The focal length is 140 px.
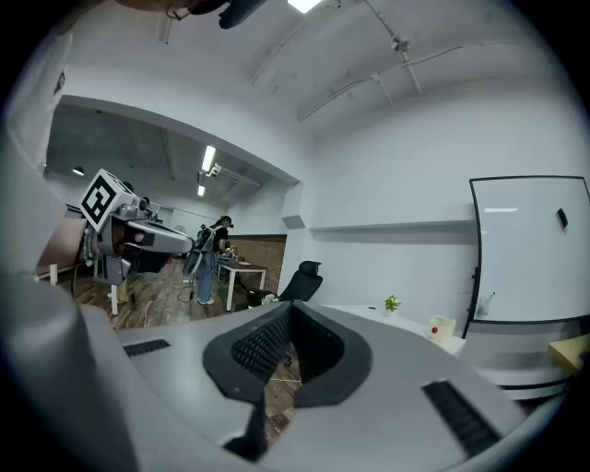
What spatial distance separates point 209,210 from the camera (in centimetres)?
534.5

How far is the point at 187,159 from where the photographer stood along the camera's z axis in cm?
333.5

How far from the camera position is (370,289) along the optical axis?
122.8 centimetres

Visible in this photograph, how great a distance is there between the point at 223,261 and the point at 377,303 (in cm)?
256.8

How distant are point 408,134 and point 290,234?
1.980 m

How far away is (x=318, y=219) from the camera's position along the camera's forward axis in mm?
1765

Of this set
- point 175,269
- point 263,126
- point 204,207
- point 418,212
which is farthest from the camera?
point 204,207

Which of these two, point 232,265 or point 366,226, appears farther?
point 232,265

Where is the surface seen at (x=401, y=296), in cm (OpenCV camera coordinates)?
(94.2, 55.6, 99.4)

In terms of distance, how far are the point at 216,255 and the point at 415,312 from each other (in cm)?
271.6

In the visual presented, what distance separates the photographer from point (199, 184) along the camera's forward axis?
163.90 inches

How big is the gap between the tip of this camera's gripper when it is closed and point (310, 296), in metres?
1.309

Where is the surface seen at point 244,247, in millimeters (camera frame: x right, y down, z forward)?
(-1417, 389, 3774)

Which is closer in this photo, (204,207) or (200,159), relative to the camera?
(200,159)

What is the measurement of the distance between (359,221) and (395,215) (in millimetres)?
363

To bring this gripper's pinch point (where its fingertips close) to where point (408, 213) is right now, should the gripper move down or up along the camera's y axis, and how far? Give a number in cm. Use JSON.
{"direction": "up", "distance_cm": 22.6}

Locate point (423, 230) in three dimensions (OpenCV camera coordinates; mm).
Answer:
(1137, -33, 973)

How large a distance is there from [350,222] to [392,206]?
44.3 centimetres

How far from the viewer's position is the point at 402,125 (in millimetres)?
1102

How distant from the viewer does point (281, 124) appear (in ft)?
5.775

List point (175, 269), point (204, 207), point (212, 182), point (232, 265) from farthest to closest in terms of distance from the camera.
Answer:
point (204, 207)
point (212, 182)
point (175, 269)
point (232, 265)

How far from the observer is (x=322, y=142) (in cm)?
211.2

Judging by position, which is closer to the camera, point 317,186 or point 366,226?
point 366,226

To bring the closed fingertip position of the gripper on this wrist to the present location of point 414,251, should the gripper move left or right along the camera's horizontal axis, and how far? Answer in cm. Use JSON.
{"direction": "right", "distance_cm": 106.2}

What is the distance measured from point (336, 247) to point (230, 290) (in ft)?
5.850

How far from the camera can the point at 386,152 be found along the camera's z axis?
1229mm

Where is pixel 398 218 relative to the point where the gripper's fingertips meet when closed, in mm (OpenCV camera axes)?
(908, -190, 937)
